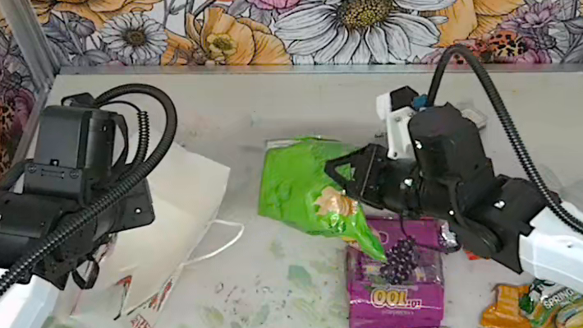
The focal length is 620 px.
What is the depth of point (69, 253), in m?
0.478
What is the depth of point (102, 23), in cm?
118.0
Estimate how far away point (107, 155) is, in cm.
55.4
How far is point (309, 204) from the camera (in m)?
0.797
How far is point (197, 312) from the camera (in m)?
0.915
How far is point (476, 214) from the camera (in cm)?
60.2
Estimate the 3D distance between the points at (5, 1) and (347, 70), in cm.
64.0
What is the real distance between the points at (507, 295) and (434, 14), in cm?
52.6
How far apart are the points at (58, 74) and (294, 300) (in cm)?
67.0
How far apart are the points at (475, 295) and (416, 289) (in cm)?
11.5
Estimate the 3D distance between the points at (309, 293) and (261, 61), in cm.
50.9
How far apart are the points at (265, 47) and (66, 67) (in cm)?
40.2
